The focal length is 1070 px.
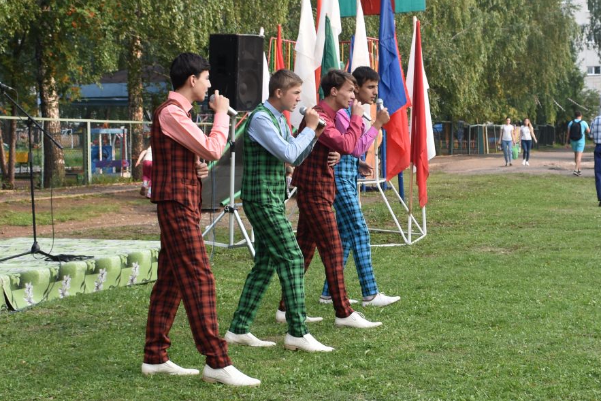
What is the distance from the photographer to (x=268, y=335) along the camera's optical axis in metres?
7.90

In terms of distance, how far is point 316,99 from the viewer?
1220 centimetres

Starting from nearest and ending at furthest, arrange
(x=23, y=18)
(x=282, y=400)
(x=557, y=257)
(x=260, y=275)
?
(x=282, y=400) → (x=260, y=275) → (x=557, y=257) → (x=23, y=18)

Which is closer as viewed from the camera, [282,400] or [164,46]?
[282,400]

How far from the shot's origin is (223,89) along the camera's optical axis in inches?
393

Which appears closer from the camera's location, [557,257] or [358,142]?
[358,142]

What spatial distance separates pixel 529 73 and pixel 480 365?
41.4 metres

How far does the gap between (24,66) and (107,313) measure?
22.7 meters

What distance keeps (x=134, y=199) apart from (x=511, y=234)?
35.4ft

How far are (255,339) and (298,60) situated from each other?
5307mm

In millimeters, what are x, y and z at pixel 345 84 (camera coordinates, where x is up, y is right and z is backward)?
(861, 335, -7915)

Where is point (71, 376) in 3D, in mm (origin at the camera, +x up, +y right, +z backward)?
(-1085, -1398, -6728)

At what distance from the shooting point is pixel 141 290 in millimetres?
10327

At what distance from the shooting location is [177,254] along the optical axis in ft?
20.8

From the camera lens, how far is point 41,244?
12098 mm

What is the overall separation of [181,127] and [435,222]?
11.2 metres

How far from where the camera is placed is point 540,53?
4606cm

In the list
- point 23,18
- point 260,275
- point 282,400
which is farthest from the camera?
point 23,18

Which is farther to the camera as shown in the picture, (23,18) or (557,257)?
(23,18)

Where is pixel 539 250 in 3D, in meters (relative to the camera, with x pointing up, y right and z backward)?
(-0.61, 2.88, -12.71)

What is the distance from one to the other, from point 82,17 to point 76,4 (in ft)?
1.76

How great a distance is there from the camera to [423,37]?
35.1m

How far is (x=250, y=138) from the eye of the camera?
687 cm
